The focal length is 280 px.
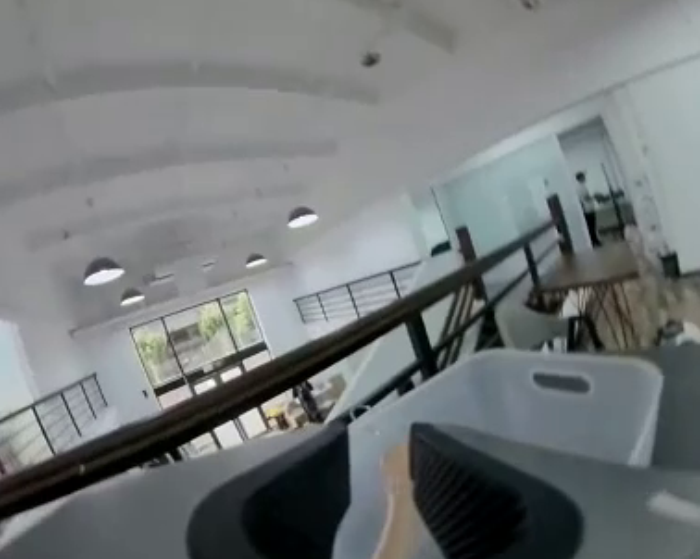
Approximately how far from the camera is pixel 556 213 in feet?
8.564

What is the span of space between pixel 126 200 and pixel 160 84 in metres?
2.289

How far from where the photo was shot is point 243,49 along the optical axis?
96.32 inches

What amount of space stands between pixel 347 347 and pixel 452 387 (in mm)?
430

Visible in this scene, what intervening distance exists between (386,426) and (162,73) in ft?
12.100

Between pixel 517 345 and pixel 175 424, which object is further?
pixel 517 345

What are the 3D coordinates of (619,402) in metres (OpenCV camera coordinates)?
(0.294, 0.137, 0.211)

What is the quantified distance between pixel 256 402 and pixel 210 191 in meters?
5.092

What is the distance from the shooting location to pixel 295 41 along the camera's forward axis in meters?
2.567

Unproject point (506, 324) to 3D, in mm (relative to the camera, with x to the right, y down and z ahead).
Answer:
(681, 199, 1097)

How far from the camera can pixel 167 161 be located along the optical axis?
3616 mm

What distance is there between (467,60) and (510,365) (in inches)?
171.94

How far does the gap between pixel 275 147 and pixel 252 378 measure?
466.6 cm

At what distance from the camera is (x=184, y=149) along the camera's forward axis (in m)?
3.566

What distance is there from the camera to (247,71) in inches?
109.09

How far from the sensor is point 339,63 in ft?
10.122

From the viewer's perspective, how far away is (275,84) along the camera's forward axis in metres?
3.123

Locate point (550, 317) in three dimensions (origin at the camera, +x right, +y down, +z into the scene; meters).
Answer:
(1.003, 0.190, 1.186)

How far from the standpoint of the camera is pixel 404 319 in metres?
0.910
